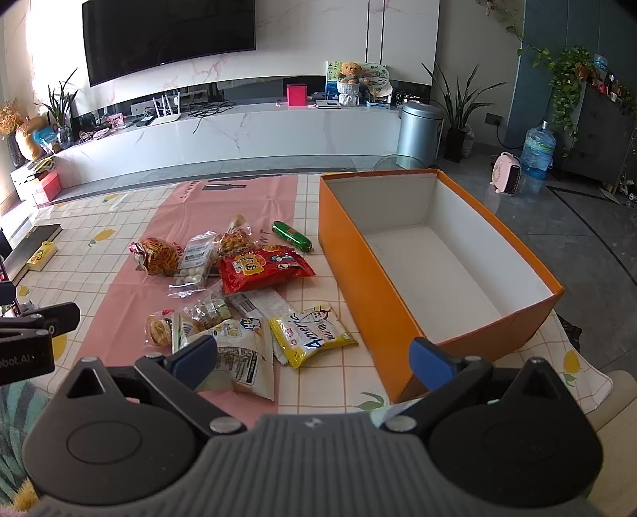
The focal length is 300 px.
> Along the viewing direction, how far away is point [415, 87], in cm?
Looks like 168.5 centimeters.
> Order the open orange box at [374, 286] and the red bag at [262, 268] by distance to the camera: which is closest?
Pretty sure it's the open orange box.
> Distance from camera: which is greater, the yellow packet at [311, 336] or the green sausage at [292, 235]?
I think the green sausage.
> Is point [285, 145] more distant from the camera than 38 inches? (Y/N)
Y
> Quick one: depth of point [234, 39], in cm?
Point [234, 39] sits about 132.6 centimeters away.
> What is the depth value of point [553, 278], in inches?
Depth: 10.6 inches.
